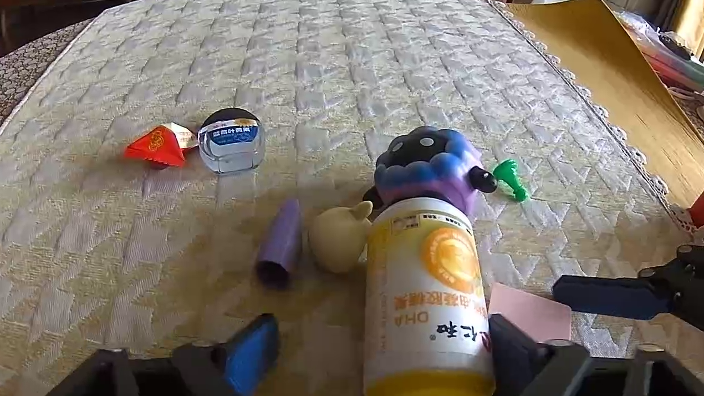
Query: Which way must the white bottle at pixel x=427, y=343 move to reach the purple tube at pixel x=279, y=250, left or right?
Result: left
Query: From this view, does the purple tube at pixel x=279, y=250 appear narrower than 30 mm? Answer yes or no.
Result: yes
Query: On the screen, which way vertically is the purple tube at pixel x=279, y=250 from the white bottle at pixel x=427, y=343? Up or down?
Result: up
